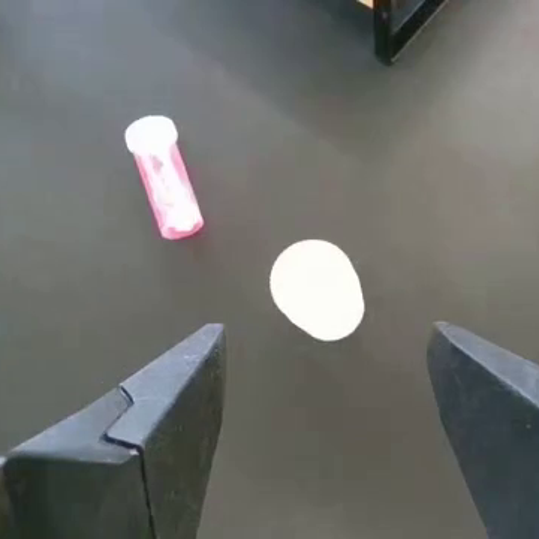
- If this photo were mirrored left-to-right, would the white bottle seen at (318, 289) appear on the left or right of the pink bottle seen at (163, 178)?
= left
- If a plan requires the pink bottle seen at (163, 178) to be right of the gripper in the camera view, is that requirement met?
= no
